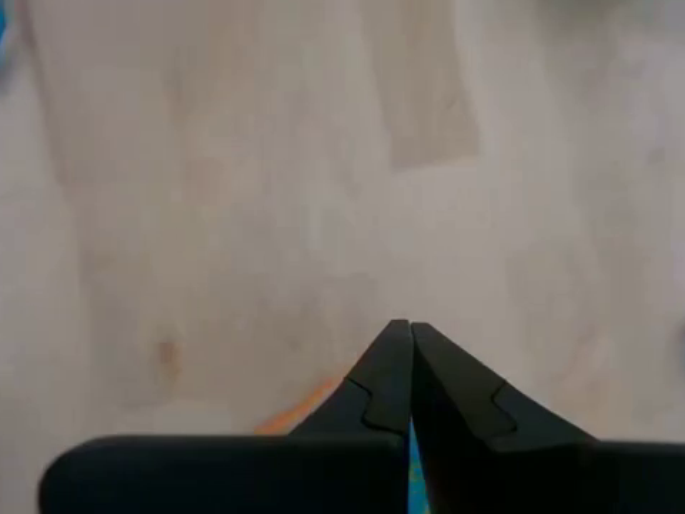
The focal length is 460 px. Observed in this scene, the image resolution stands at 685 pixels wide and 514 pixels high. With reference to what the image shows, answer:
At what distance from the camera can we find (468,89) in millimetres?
228

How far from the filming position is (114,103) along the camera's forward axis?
203 mm

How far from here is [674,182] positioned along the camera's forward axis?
24.2 centimetres

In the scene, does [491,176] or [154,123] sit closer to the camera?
[154,123]

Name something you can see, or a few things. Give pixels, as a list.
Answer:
- thin blue strip [413,463]

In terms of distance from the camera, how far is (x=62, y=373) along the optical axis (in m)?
0.192

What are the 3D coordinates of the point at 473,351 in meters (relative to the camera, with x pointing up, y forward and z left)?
(-0.045, 0.218, -0.063)

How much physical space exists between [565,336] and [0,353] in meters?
0.250

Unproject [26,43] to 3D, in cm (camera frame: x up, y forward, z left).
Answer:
(8.9, 20.0, 13.1)

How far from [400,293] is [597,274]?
0.347 feet

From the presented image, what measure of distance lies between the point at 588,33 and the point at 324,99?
0.495 ft

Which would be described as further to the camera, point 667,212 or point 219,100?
point 667,212

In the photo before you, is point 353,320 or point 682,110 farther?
point 682,110

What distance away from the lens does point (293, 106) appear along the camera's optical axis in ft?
0.705

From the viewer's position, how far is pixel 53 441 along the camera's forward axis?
18.9 centimetres

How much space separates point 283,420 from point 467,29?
209mm

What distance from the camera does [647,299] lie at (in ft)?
0.767

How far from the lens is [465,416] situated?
0.208 feet
